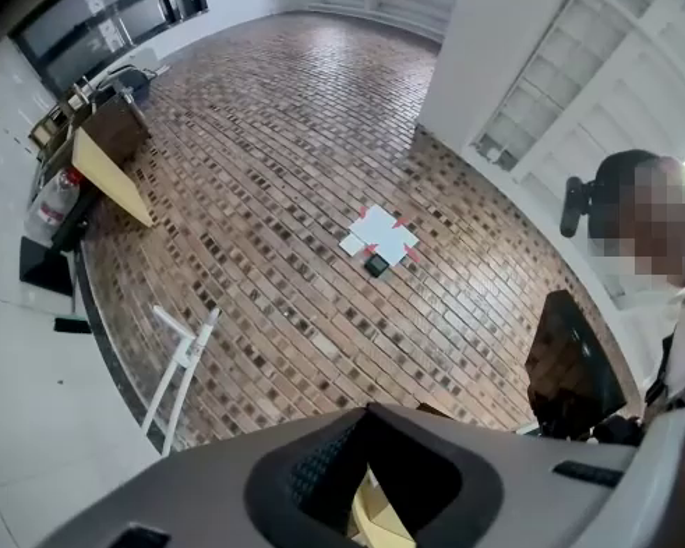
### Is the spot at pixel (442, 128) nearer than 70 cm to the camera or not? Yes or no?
No

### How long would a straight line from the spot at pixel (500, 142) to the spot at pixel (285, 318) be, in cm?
194.2 cm

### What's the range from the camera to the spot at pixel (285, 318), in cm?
87.2 cm

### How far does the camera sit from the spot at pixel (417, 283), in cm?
92.9 cm

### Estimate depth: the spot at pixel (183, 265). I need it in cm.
95.3 cm

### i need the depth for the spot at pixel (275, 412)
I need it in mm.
739 mm

